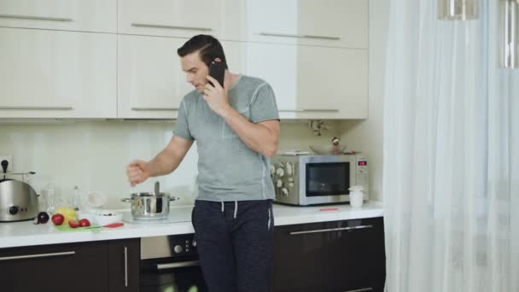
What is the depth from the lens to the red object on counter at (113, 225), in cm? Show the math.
Edges: (102, 226), (123, 223)
True size across the view ≈ 8.9 cm
Size in pixels = √((123 − 102)² + (226 − 223)²) = 21 px
Focal length ≈ 610 px
Distance = focal length × true size / size in pixels = 610 × 8.9 / 21 = 258.5 cm
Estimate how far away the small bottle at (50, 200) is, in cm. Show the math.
Edges: (50, 184), (50, 214)
True size across the view ≈ 14.6 cm
Size in pixels = 214 − 184 = 30 px
Distance = focal length × true size / size in pixels = 610 × 14.6 / 30 = 296.9 cm
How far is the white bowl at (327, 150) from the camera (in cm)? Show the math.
Edges: (309, 148), (345, 148)
True size across the view ≈ 20.1 cm
Size in pixels = 345 − 309 = 36 px
Distance = focal length × true size / size in pixels = 610 × 20.1 / 36 = 340.6 cm
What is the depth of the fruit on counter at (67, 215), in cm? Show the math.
Edges: (55, 212), (77, 212)
True size across the view ≈ 9.1 cm
Size in pixels = 77 − 55 = 22 px
Distance = focal length × true size / size in pixels = 610 × 9.1 / 22 = 252.3 cm
